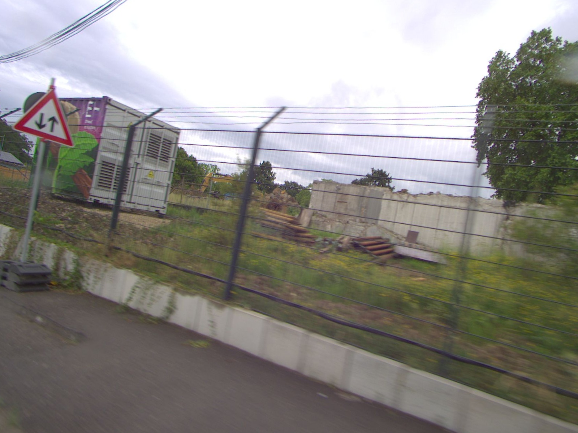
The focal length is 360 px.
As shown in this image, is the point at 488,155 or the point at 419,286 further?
the point at 419,286

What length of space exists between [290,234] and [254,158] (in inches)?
197

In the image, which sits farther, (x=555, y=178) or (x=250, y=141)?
(x=555, y=178)

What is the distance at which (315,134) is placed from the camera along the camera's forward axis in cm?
391

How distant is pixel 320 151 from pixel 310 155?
0.36 feet

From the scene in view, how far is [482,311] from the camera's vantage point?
411 centimetres

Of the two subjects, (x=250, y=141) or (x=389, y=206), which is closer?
(x=250, y=141)

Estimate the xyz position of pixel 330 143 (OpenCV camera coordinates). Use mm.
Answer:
(439, -741, 3781)

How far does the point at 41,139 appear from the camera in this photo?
5361 mm

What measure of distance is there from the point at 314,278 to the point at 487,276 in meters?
2.53

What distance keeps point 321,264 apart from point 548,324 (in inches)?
130

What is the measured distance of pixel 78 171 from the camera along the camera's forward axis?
372 inches

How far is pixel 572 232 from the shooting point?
5.81 m

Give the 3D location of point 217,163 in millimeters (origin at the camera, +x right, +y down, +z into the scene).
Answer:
(-900, -647, 4595)

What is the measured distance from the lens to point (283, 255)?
7176mm

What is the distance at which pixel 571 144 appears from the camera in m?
2.71

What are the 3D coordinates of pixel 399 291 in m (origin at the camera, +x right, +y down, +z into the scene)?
(1.57, 1.02, 4.95)

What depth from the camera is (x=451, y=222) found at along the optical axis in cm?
1684

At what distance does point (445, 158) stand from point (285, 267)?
3.62m

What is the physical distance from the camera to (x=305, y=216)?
58.4 ft

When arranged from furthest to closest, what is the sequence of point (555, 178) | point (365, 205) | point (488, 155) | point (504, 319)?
1. point (555, 178)
2. point (365, 205)
3. point (504, 319)
4. point (488, 155)

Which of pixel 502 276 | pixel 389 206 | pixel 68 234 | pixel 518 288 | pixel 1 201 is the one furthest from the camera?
pixel 389 206

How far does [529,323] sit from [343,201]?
1757 cm
